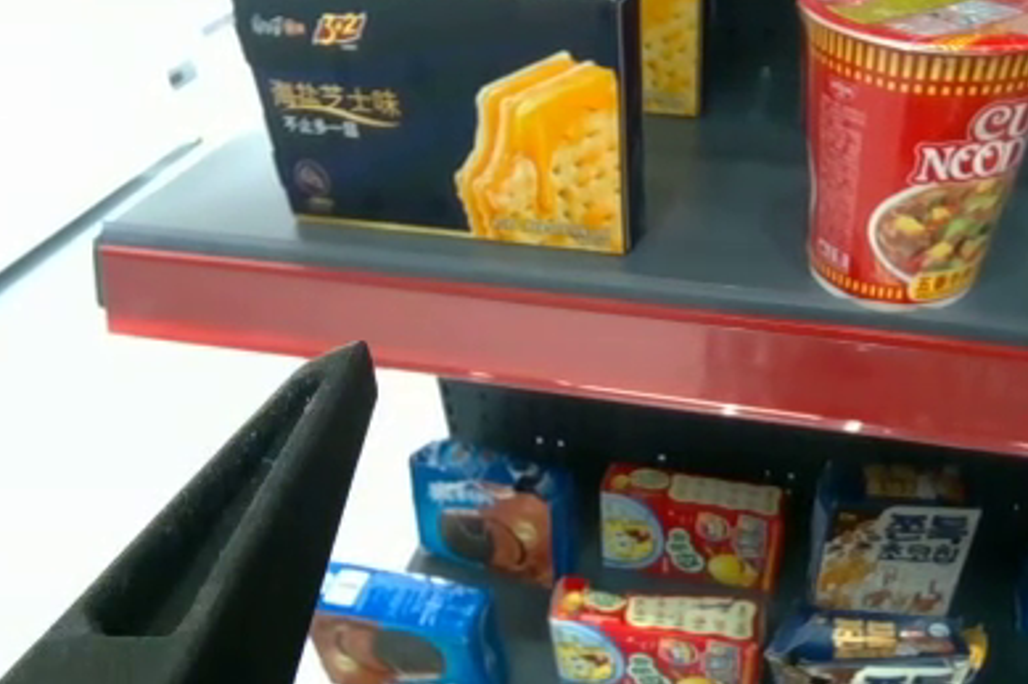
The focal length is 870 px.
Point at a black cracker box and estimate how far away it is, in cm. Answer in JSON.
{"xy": [445, 72], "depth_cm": 30.3}
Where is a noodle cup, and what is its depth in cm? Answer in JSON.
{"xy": [939, 40], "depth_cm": 24.4}
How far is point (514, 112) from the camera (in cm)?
30.8
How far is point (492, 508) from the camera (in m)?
0.67
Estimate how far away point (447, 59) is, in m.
0.30
